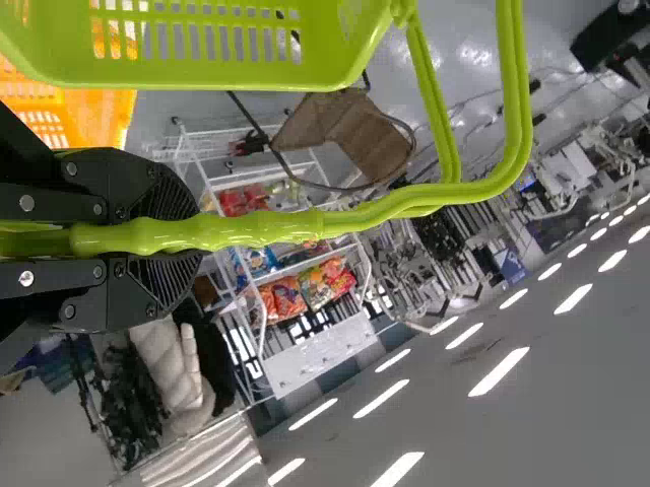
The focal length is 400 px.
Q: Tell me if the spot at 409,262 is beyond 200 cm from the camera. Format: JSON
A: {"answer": true}
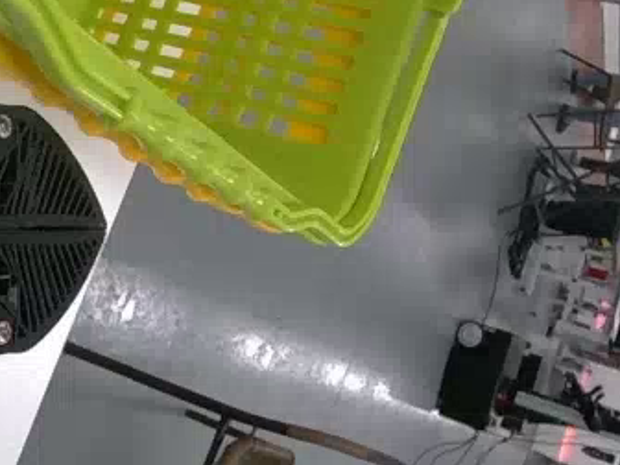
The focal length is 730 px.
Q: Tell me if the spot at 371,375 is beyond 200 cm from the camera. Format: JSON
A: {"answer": true}
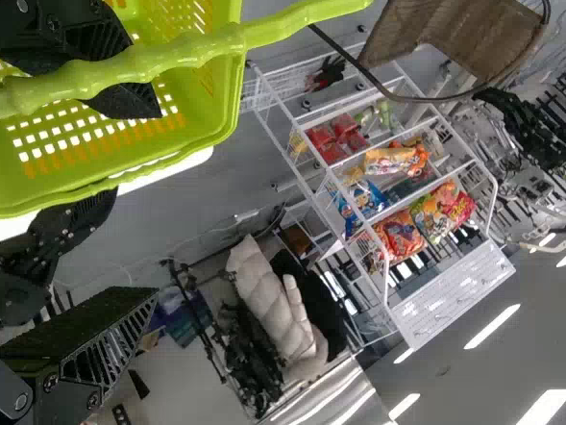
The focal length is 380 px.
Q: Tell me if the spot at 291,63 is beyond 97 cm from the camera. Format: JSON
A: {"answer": true}
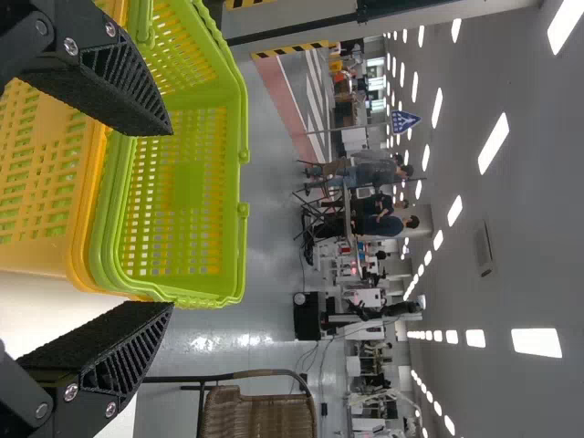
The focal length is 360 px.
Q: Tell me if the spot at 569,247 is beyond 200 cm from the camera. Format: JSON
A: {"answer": true}
